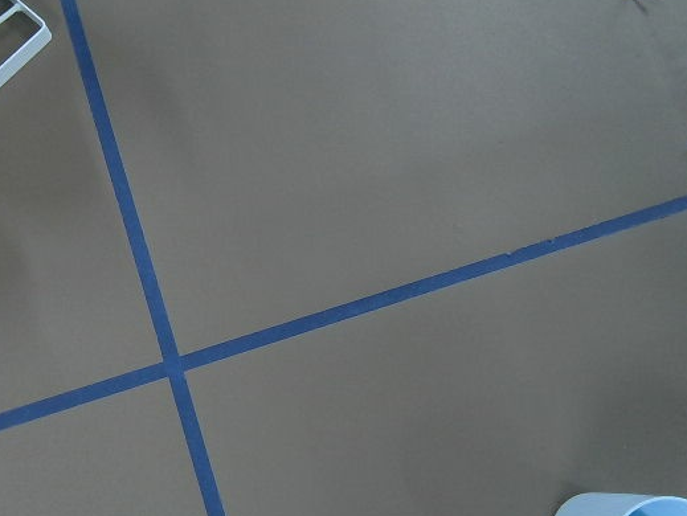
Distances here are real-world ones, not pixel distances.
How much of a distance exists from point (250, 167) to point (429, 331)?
6.37 inches

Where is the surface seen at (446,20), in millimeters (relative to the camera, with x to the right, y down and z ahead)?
(75, -173, 457)

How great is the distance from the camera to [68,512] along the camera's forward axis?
0.35m

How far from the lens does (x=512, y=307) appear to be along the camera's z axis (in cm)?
41.6

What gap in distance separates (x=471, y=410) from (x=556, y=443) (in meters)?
0.06

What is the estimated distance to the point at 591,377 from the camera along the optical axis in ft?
1.35

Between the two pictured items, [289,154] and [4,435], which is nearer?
[4,435]

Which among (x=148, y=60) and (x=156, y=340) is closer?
(x=156, y=340)

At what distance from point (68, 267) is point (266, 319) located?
129 millimetres

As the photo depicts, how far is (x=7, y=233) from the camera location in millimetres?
384

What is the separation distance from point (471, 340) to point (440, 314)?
2.7cm

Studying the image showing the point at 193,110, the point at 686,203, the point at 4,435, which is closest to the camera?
the point at 4,435

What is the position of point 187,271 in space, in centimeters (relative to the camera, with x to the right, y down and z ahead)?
(-10.1, 0.9, 39.4)

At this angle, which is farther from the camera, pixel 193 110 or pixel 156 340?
pixel 193 110

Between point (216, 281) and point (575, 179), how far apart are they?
26.0 centimetres

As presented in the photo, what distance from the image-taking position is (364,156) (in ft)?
1.40

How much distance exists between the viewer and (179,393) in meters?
0.38

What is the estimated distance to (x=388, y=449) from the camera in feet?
1.27

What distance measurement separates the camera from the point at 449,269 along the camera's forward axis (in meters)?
0.42

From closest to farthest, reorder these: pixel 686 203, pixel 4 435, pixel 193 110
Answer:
pixel 4 435, pixel 193 110, pixel 686 203

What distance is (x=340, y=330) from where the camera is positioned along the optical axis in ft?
1.31

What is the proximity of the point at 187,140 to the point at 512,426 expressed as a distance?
28.6cm

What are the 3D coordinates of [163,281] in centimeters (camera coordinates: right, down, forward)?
(-11.5, 1.5, 39.1)
